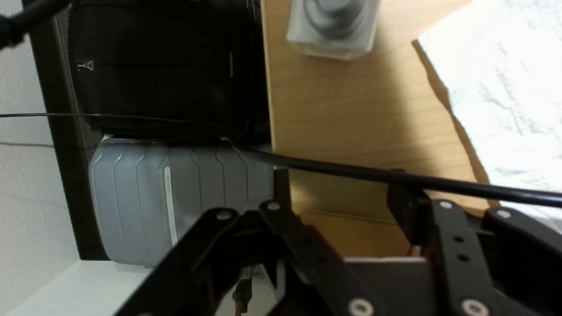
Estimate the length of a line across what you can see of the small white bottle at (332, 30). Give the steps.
True span ≈ 3.0 cm
Opposite edges: (287, 30), (375, 30)
Span in pixels = 375 − 287 = 88 px
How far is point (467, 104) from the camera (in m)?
0.16
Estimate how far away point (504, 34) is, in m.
0.15
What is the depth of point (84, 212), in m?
0.98
